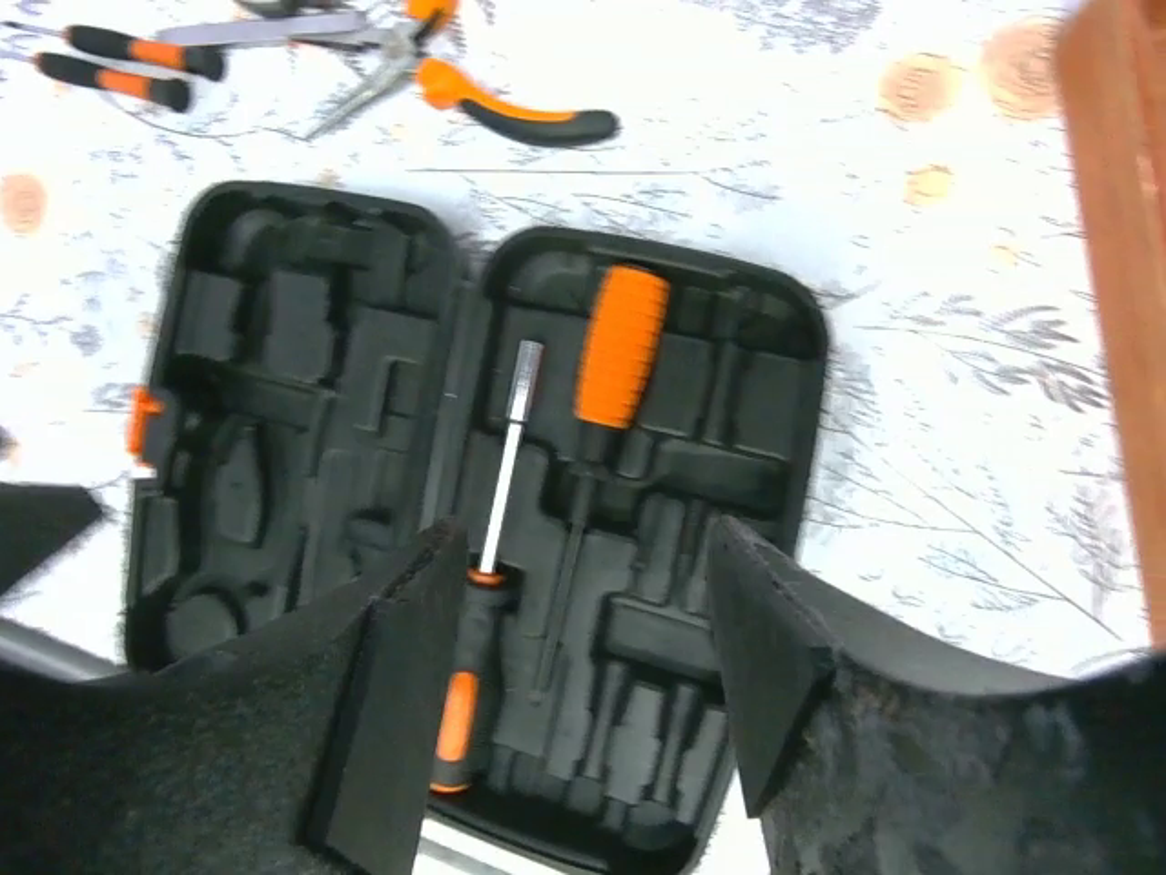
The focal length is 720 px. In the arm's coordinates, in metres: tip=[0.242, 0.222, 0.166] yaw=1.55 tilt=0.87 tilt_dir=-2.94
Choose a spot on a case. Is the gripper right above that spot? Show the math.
Case: at (321, 405)
Spot straight below the gripper: (681, 482)
Offset right in the picture ~ -0.170 m
Offset up in the picture ~ 0.033 m
Picture right, in the arm's axes = (cos(yaw), sin(yaw)) = (cos(1.55), sin(1.55)) = (0.021, 1.000)
Picture up, in the arm's axes = (-sin(yaw), cos(yaw)) = (-1.000, 0.021)
Move = offset right * picture right + offset up * picture up = -0.170 * (0.021, 1.000) + 0.033 * (-1.000, 0.021) = (-0.037, -0.169) m
Goal = tip + move = (0.242, 0.222) + (-0.037, -0.169) = (0.205, 0.053) m
Length of the move = sqrt((-0.037)**2 + (-0.169)**2) = 0.173 m
Lined up (within 0.02 m)? 0.173 >= 0.02, so no
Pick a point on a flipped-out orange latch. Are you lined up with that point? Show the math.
Flipped-out orange latch: at (143, 405)
Spot straight below the gripper: (681, 482)
Offset right in the picture ~ -0.251 m
Offset up in the picture ~ 0.034 m
Picture right, in the arm's axes = (cos(yaw), sin(yaw)) = (cos(1.55), sin(1.55)) = (0.021, 1.000)
Picture up, in the arm's axes = (-sin(yaw), cos(yaw)) = (-1.000, 0.021)
Move = offset right * picture right + offset up * picture up = -0.251 * (0.021, 1.000) + 0.034 * (-1.000, 0.021) = (-0.039, -0.250) m
Goal = tip + move = (0.242, 0.222) + (-0.039, -0.250) = (0.203, -0.028) m
Length of the move = sqrt((-0.039)**2 + (-0.250)**2) = 0.253 m
Lined up (within 0.02 m)? 0.253 >= 0.02, so no
